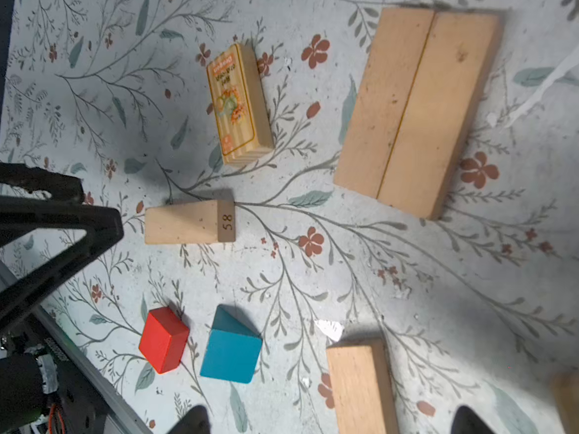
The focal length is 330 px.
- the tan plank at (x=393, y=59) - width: 2.3 centimetres.
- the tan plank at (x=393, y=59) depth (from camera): 14.2 centimetres.
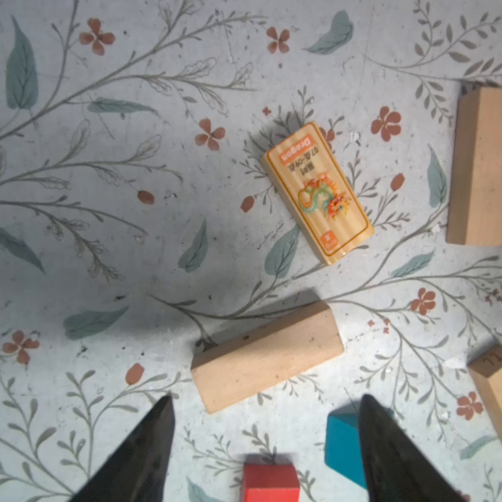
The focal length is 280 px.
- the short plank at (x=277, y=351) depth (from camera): 14.2 centimetres.
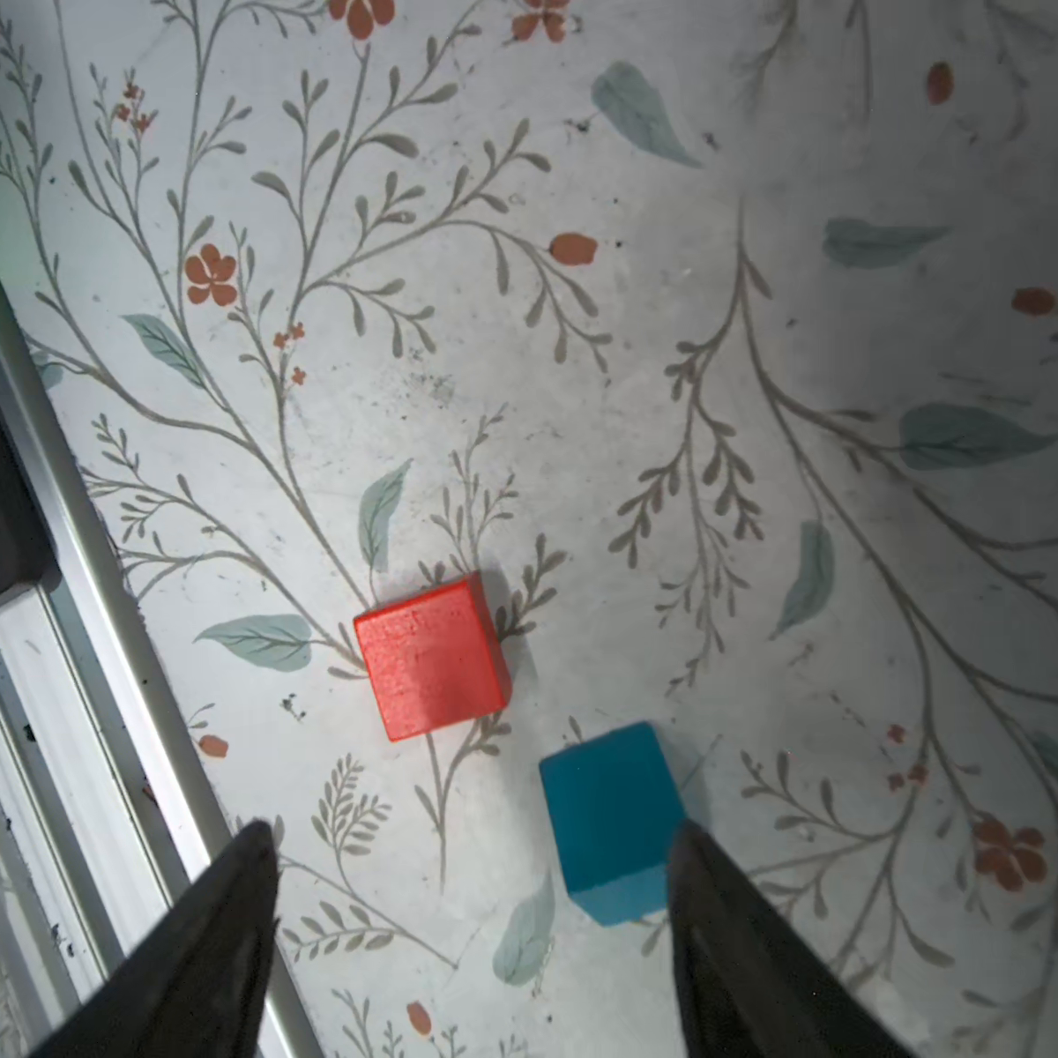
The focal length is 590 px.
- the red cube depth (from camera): 14.0 centimetres.
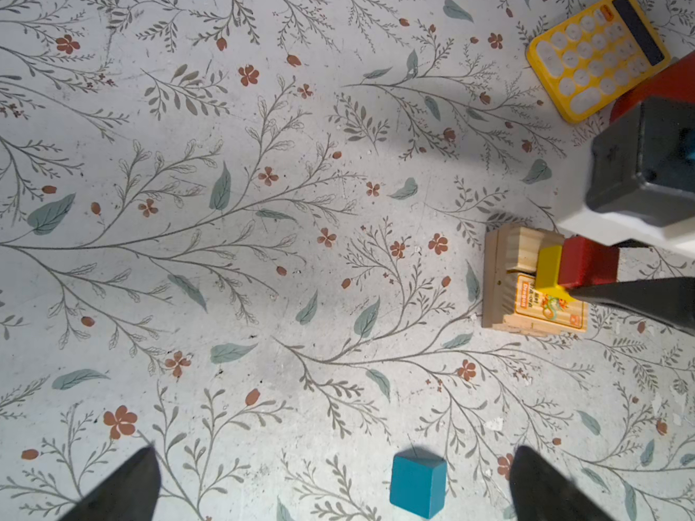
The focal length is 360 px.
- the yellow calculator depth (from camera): 34.3 centimetres.
